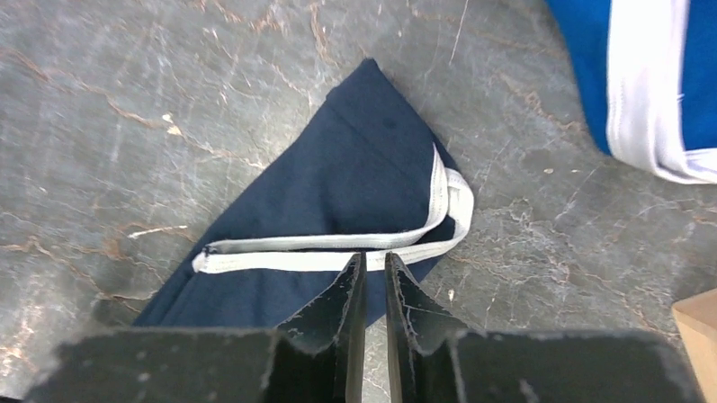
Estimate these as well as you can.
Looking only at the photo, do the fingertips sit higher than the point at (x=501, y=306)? Yes.
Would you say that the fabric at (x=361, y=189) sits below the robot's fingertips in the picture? No.
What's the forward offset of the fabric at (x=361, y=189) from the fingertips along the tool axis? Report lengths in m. Around 0.05 metres forward.
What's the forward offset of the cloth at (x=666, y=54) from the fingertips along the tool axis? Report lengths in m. Around 0.05 metres forward.
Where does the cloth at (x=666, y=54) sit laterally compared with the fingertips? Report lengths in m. 0.11 metres to the right to line up with the cloth at (x=666, y=54).
